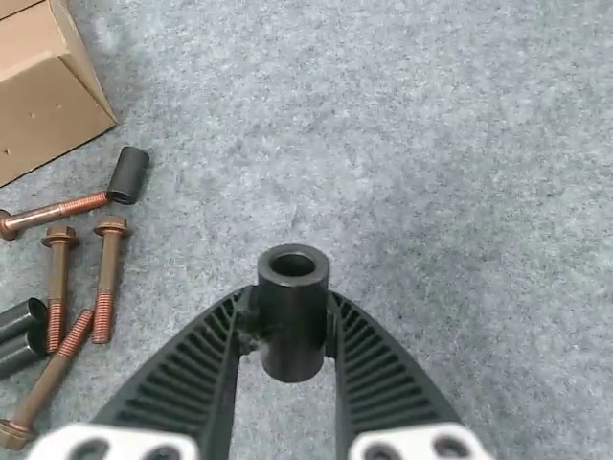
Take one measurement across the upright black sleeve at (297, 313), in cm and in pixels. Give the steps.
Real span ≈ 2.0 cm
Endpoints: (249, 311), (327, 315)
Span in the image = √((327 − 249)² + (315 − 311)²) = 78 px
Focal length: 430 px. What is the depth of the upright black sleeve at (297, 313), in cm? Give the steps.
Distance = focal length × real span ÷ span in the image = 430 × 2.0 ÷ 78 = 11.0 cm
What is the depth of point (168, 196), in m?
0.281
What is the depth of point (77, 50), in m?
0.290
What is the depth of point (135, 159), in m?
0.279
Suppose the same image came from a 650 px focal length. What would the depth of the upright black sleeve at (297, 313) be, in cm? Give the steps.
Distance = focal length × real span ÷ span in the image = 650 × 2.0 ÷ 78 = 16.7 cm
